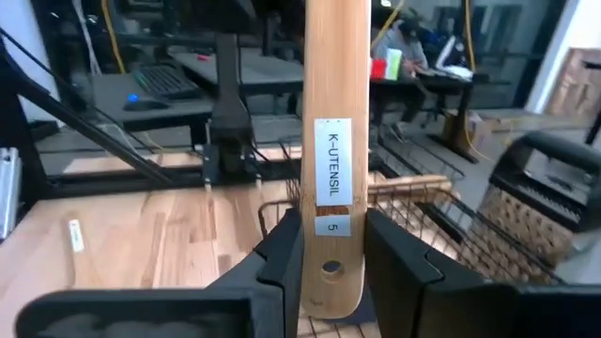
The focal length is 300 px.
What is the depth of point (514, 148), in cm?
35.9
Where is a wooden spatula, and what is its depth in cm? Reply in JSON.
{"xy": [336, 33], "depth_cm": 9.8}
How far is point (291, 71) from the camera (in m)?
1.222
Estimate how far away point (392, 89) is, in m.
3.184
